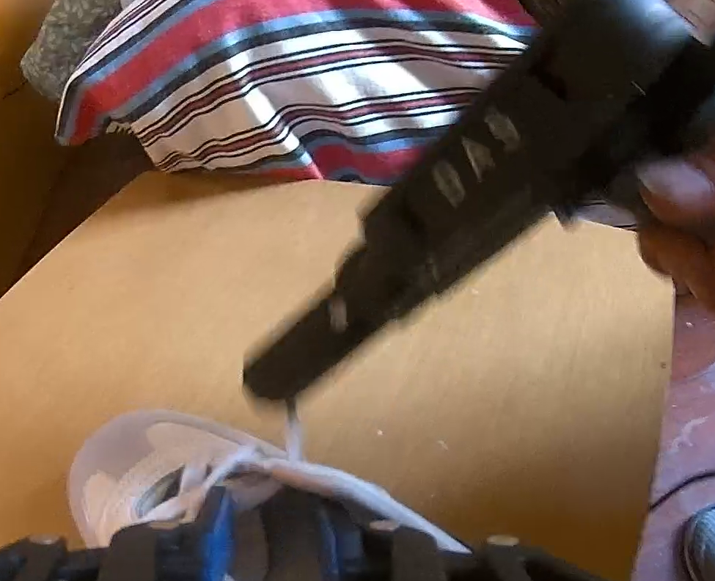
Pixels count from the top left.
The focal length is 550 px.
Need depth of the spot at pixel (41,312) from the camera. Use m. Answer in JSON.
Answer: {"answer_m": 0.410}
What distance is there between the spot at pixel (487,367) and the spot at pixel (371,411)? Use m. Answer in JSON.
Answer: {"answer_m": 0.071}
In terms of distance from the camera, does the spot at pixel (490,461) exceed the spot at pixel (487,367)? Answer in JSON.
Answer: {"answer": false}
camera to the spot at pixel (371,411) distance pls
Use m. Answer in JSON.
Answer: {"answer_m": 0.291}
